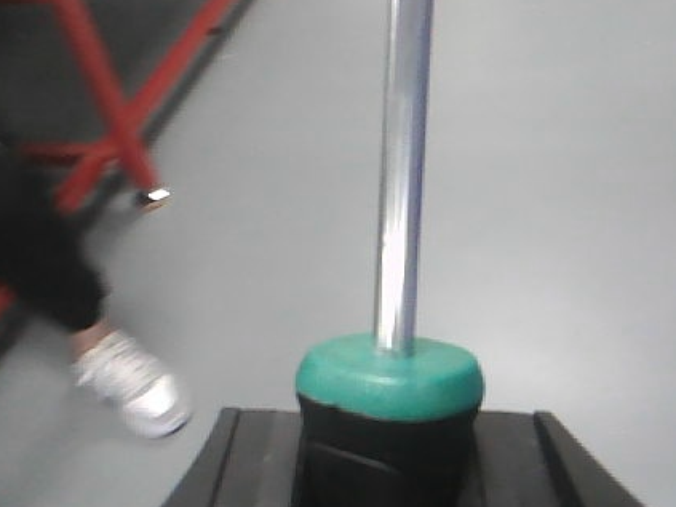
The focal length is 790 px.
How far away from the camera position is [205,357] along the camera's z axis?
5.031 ft

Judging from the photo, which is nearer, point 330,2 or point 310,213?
point 310,213

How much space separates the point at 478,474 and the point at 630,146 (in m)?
1.776

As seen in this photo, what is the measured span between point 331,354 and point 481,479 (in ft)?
0.085

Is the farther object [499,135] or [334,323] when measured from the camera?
[499,135]

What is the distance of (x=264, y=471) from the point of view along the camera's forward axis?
0.322ft

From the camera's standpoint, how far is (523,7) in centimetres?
223.0

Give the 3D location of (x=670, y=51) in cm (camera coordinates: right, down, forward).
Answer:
(83.7, -50.9, 195.5)

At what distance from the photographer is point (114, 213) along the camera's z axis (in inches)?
74.95

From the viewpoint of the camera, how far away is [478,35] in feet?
7.105

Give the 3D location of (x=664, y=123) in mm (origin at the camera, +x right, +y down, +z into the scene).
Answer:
(742, -296, 1764)

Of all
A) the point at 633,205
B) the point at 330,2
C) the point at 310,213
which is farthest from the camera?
the point at 330,2

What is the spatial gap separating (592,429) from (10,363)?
1130 mm

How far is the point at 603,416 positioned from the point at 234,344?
0.694 metres

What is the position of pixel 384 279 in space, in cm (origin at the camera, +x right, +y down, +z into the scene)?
(0.6, 0.3, 10.6)

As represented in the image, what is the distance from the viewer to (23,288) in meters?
1.312

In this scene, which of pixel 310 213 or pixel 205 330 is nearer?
pixel 205 330

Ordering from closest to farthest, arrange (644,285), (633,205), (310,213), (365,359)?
(365,359) < (644,285) < (633,205) < (310,213)

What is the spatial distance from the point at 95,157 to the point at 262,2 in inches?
39.00

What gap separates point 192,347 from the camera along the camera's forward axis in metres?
1.556

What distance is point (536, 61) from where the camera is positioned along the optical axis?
203.2cm

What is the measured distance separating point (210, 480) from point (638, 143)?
1798mm

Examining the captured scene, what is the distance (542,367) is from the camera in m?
1.368
